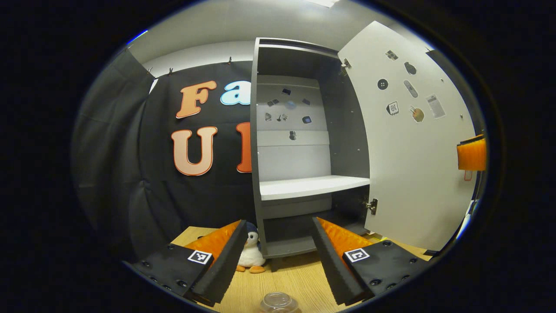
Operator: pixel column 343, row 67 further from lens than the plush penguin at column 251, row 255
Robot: Yes
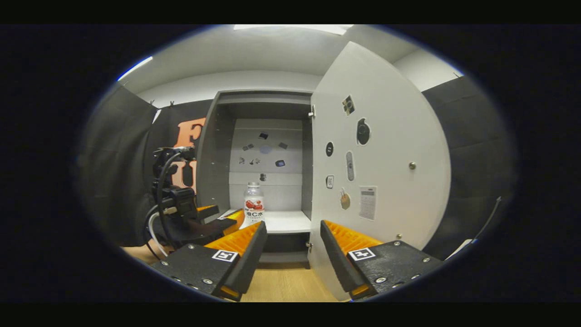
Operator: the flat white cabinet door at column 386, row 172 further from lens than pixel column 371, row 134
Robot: No
